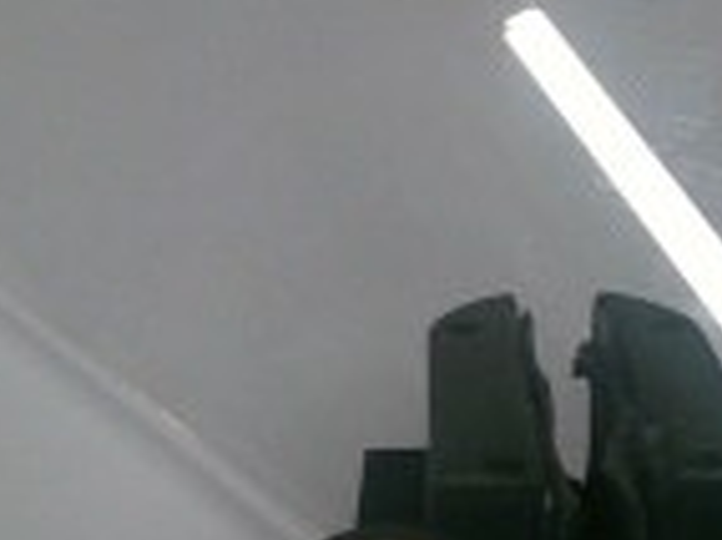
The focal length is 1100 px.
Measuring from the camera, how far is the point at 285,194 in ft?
0.472

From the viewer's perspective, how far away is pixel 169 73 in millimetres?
156

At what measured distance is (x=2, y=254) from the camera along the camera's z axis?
0.476ft

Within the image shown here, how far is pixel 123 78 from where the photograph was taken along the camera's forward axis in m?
0.157

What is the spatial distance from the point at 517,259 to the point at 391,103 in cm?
3.8

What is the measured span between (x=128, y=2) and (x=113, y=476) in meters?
0.072

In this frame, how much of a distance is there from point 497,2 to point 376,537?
0.101 meters

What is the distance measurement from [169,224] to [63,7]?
0.139 feet

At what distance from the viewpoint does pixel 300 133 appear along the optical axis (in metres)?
0.148

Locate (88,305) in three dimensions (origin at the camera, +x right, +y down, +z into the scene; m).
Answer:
(-0.033, 0.005, 0.140)

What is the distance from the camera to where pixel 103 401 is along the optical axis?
0.133m

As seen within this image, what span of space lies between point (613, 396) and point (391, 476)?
0.019m

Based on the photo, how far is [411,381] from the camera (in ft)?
0.365

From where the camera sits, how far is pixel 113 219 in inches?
5.73

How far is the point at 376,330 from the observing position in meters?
0.116

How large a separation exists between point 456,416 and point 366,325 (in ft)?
0.117

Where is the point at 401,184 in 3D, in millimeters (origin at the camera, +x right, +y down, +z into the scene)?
(5, -10, 136)

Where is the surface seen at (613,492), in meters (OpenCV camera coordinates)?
(0.019, 0.017, 0.081)
